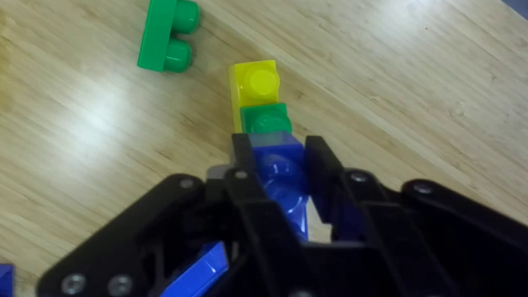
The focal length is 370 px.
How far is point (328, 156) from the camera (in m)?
0.146
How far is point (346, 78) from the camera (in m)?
0.330
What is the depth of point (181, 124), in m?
0.325
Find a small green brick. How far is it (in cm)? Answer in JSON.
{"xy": [266, 118], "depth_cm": 25.3}
